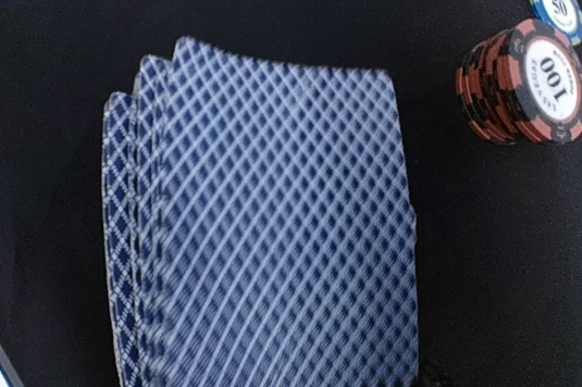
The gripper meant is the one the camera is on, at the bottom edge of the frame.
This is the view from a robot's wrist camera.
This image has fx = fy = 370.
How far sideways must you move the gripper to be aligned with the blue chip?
0.122 m right
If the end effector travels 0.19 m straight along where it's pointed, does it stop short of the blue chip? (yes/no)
no
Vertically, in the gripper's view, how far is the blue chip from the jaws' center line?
0.115 m up
